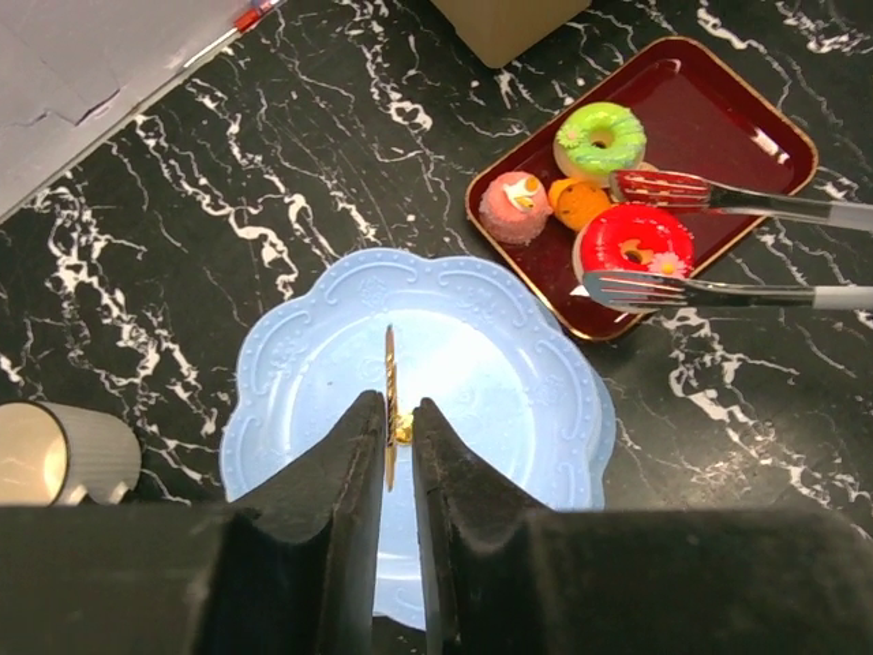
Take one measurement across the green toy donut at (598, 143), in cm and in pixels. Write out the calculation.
Actual size ≈ 6.8 cm
Edge pixels: (561, 170), (636, 117)
Size in pixels = √((636 − 561)² + (170 − 117)²) = 92 px
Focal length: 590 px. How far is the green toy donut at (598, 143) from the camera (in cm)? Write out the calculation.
Distance from the camera = focal length × actual size / size in pixels = 590 × 6.8 / 92 = 43.6 cm
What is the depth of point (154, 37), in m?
0.539
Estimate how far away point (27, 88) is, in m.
0.501
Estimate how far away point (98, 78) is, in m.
0.536
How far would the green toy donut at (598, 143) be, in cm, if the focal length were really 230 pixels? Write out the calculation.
Distance from the camera = focal length × actual size / size in pixels = 230 × 6.8 / 92 = 17.0 cm
